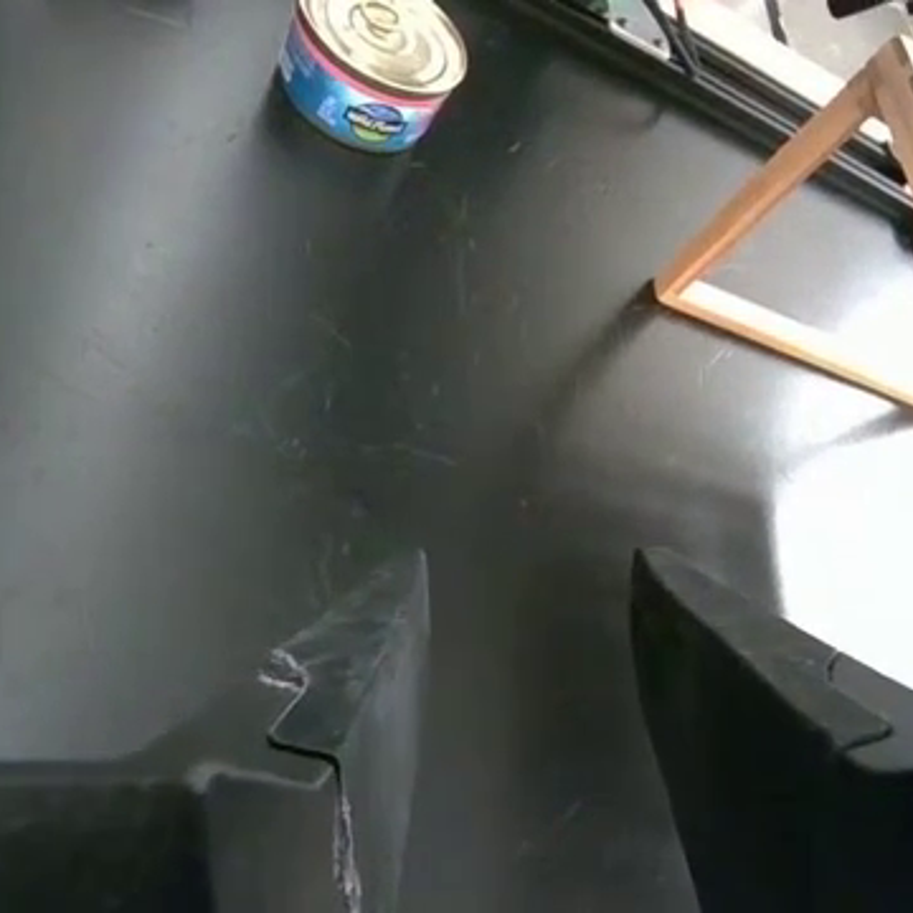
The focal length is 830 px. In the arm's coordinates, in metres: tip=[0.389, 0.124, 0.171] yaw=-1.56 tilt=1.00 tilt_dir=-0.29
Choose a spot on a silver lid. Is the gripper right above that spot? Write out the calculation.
Silver lid: pixel (389, 39)
Going straight down, the gripper lands at: (247, 813)
Offset right in the image ≈ 0.006 m
Offset up in the image ≈ 0.330 m
Image right, in the arm's axes = (cos(yaw), sin(yaw)) = (cos(-1.56), sin(-1.56)) = (0.011, -1.000)
Image up, in the arm's axes = (-sin(yaw), cos(yaw)) = (1.000, 0.011)
Move = offset right × image right + offset up × image up = 0.006 × (0.011, -1.000) + 0.330 × (1.000, 0.011) = (0.330, -0.002) m
Goal = tip + move = (0.389, 0.124) + (0.330, -0.002) = (0.719, 0.122) m
Distance to move = √(0.330² + (-0.002)²) = 0.330 m
Lined up (within 0.02 m)? 0.330 ≥ 0.02, so no
